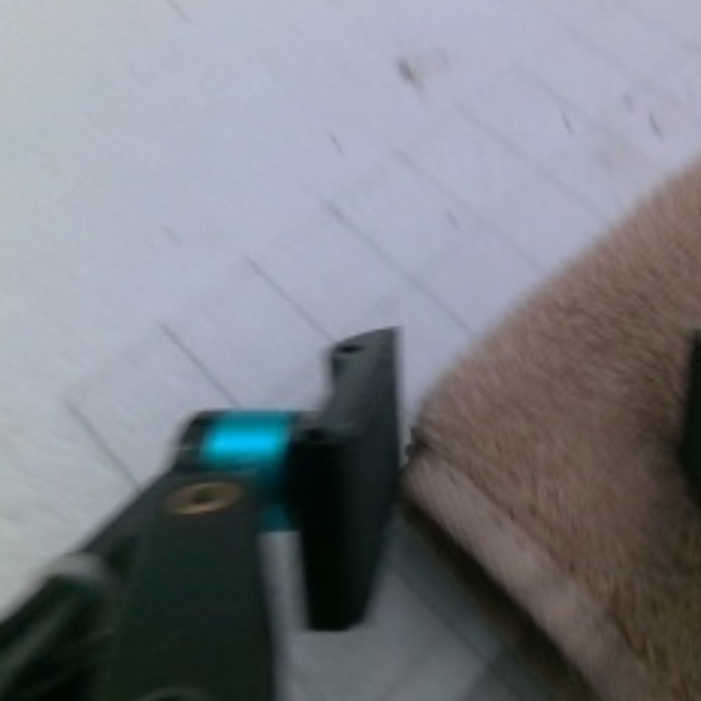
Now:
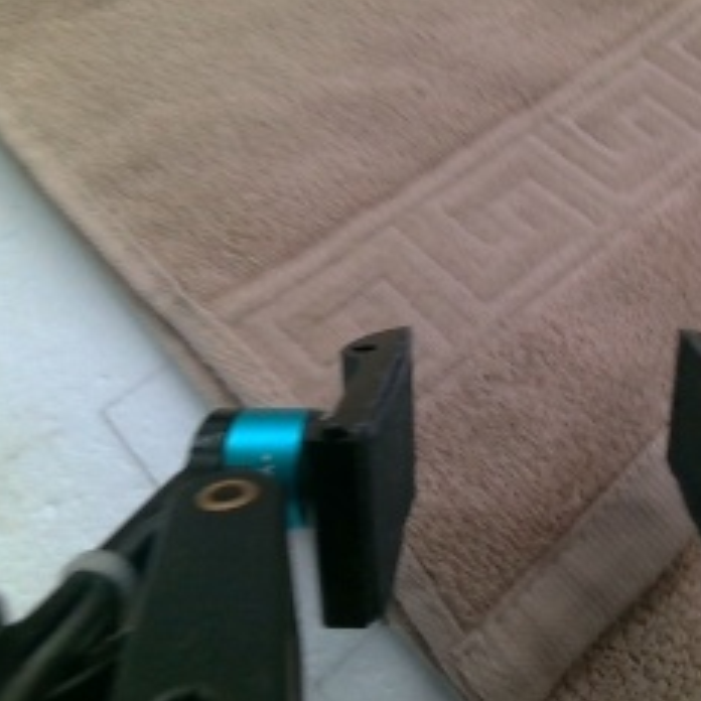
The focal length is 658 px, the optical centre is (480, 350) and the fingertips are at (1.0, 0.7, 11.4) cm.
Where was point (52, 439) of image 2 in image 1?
[7, 437]
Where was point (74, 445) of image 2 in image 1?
[33, 443]
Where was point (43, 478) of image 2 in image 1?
out of view
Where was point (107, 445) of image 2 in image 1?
[74, 441]
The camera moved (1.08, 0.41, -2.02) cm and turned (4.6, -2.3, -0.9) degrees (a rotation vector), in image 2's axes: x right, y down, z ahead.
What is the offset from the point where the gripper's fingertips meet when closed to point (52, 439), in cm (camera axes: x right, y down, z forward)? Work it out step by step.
Same point in image 1: (7, 437)
Lens distortion: small
With the camera's turn undone = (7, 437) rotated by (-4.6, 2.3, 0.9) degrees = (38, 481)
Parallax in y = 481 − 439 = 42 px
Pixels from centre = 481 − 350 = 131 px
Depth = (focal length × move down − pixels from centre × move ahead) / parallax = (658 × 0.41 − 131 × (-2.02)) / 42 = (269.78 − (-264.62)) / 42 = 534.4 / 42 = 12.7 cm
Right of the camera = (x − centre x) × depth / focal length = (52 − 480) × 12.7 / 658 = -8.3 cm
Down from the camera = (y − centre y) × depth / focal length = (439 − 350) × 12.7 / 658 = 1.7 cm
From the fingertips = (right, down, depth) − fingertips = (-8.3, 1.7, 12.7) − (1.0, 0.7, 11.4) = (-9.3, 1.0, 1.3) cm
Between the fingers? no
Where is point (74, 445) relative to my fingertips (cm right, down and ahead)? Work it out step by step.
Same point in image 1: (33, 443)
Lens distortion: small
With the camera's turn undone = (33, 443) rotated by (-4.6, 2.3, 0.9) degrees = (63, 488)
Parallax in y = 488 − 445 = 43 px
Pixels from centre = 488 − 350 = 138 px
Depth = (focal length × move down − pixels from centre × move ahead) / parallax = (658 × 0.41 − 138 × (-2.02)) / 43 = (269.78 − (-278.76)) / 43 = 548.54 / 43 = 12.8 cm
Right of the camera = (x − centre x) × depth / focal length = (74 − 480) × 12.8 / 658 = -7.9 cm
Down from the camera = (y − centre y) × depth / focal length = (445 − 350) × 12.8 / 658 = 1.8 cm
From the fingertips = (right, down, depth) − fingertips = (-7.9, 1.8, 12.8) − (1.0, 0.7, 11.4) = (-8.9, 1.1, 1.4) cm
Between the fingers? no
